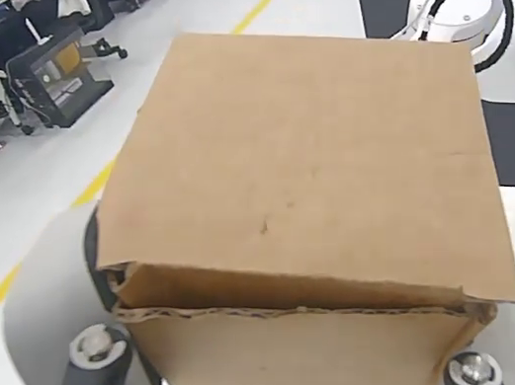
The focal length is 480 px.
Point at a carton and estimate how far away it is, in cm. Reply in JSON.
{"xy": [306, 215], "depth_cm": 9.1}
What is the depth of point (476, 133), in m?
0.10
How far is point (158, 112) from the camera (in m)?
0.11
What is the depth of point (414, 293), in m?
0.08
